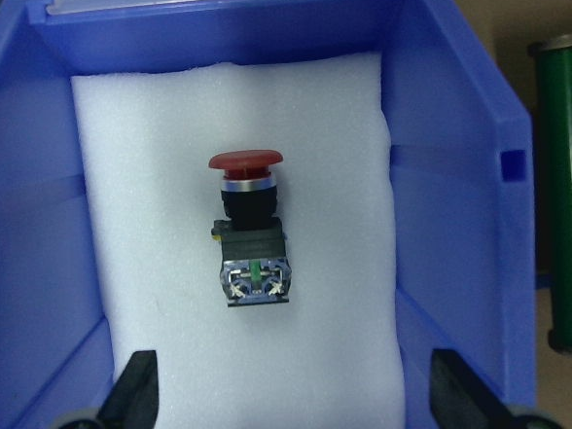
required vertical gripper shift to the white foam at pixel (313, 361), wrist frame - down: 5.5 centimeters
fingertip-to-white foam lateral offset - right: 1.7 centimeters
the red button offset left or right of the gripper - left: 2.2 centimeters
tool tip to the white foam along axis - 10.9 centimeters
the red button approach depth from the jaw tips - 6.8 centimeters
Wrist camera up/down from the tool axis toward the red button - up
